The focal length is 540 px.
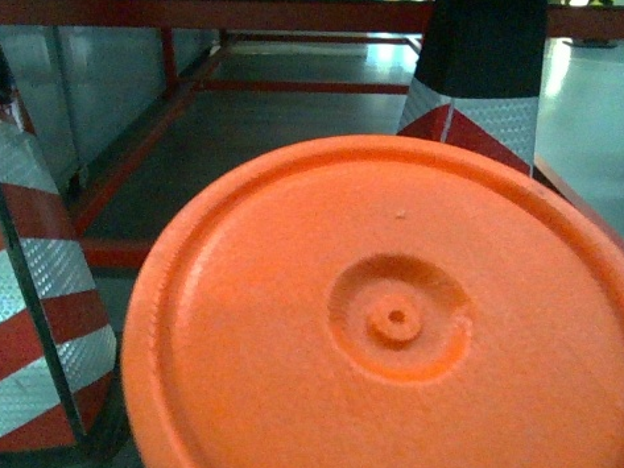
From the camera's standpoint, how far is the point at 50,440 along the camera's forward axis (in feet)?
2.025

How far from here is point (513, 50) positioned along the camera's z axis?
0.537 m

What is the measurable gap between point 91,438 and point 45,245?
0.258 meters

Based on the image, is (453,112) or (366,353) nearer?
(366,353)

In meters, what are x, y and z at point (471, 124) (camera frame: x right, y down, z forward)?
(0.161, -0.111, 0.554)

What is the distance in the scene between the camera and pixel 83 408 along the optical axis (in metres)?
0.636

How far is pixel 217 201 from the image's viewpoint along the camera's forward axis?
2.58 inches

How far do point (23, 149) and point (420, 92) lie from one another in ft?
1.412

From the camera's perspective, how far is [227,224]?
0.065 metres

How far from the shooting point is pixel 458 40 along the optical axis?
0.533 metres

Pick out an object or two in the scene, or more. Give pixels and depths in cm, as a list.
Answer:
- capacitor (403,357): 6.6 cm

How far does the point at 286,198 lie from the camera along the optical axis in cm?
6.6

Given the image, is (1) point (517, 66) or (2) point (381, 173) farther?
(1) point (517, 66)

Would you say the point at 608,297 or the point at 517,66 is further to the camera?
the point at 517,66

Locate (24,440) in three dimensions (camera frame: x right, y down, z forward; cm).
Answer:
(-34.6, 25.0, 61.1)

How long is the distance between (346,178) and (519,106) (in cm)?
54.7

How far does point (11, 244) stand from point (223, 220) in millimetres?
548

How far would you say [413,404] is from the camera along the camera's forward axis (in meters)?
0.065
